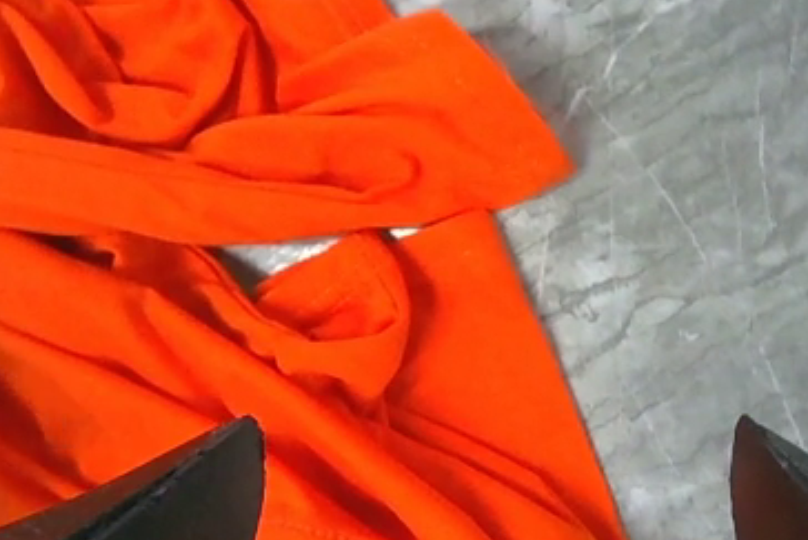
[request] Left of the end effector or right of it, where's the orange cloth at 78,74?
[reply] Left
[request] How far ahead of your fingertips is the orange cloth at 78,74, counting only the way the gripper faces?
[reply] 0.171 meters
